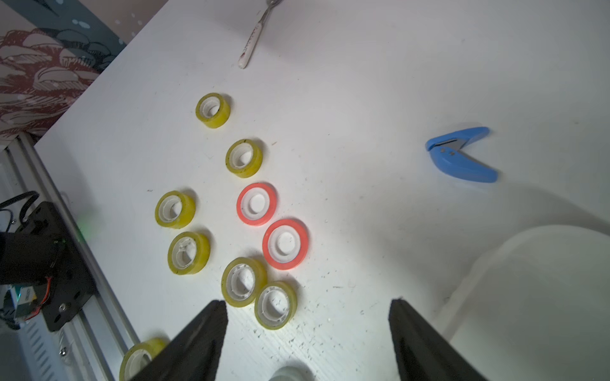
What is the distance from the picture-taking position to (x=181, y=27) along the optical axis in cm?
41.8

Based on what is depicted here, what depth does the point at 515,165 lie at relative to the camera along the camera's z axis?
223 millimetres

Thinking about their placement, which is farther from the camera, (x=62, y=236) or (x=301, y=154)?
(x=62, y=236)

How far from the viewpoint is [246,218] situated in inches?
10.46

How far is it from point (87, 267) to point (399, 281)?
1.381 ft

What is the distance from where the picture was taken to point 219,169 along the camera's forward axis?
30.4 cm

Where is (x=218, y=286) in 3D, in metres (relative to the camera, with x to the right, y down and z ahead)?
(-0.104, 0.110, 0.258)

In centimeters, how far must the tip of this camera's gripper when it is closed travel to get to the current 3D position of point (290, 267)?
14.7

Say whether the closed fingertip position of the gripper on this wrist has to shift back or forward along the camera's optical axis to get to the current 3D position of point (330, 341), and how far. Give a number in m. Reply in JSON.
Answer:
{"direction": "forward", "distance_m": 0.121}

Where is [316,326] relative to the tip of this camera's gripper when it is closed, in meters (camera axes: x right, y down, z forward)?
(0.012, 0.083, 0.128)

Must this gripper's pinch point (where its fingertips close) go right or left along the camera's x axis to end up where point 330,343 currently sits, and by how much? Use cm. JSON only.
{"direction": "right", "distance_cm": 2.6}

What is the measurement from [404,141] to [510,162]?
0.105m

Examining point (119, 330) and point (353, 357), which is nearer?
point (353, 357)

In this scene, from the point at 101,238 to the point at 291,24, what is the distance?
431 millimetres

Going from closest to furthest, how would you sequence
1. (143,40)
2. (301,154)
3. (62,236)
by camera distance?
(301,154) → (62,236) → (143,40)

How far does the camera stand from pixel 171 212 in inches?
11.67

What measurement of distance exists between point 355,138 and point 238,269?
0.205 metres

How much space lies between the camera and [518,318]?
0.603 ft

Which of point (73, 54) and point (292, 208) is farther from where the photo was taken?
point (73, 54)

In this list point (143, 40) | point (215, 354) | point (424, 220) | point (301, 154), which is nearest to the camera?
point (215, 354)

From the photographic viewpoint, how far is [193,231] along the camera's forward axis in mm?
270

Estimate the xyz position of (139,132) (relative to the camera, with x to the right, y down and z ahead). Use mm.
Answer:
(-280, -89, 362)

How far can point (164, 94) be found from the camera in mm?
374

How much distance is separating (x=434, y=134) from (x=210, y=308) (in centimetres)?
27.3

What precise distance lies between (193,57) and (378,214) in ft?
1.320

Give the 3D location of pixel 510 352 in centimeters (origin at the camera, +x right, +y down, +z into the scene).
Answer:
(17.2, 12.8, 17.9)

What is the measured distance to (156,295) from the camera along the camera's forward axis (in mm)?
272
